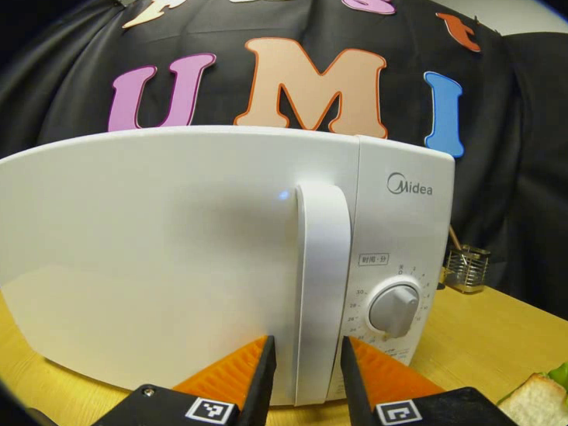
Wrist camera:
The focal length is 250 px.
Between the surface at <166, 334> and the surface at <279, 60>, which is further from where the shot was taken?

the surface at <279, 60>

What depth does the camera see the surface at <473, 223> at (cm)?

57.5 cm

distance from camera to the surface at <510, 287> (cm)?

56.9 cm

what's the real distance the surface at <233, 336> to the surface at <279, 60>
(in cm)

60.0 cm

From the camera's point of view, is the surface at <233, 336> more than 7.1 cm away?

yes

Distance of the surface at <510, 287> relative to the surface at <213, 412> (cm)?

100.0 cm

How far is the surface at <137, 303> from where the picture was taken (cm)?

12.2 cm

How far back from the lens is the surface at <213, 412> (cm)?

5.4 cm

